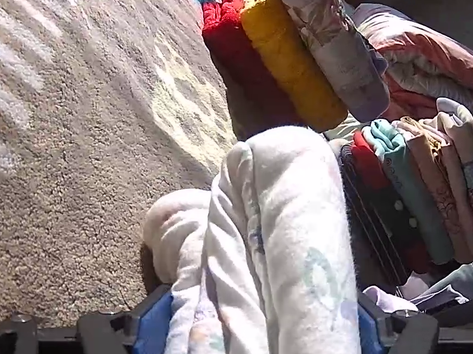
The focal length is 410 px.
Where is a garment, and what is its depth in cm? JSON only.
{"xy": [266, 21], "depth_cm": 40.9}
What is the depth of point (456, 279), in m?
0.693
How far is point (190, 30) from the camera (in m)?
0.400
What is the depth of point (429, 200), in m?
0.507
